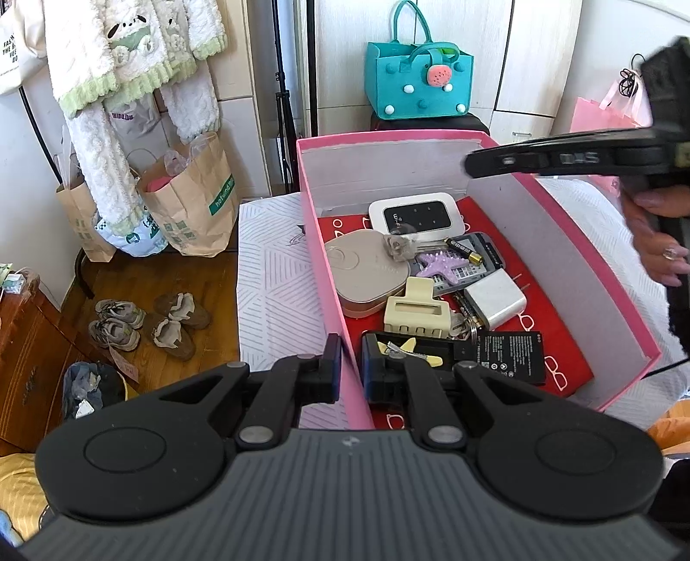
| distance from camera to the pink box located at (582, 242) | 8.1 inches |
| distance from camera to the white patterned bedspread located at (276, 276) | 11.7 inches |
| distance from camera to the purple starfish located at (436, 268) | 11.4 inches |
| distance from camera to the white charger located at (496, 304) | 9.9 inches |
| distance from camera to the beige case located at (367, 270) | 11.2 inches |
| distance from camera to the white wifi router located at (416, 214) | 13.3 inches |
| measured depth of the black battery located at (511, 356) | 8.8 inches |
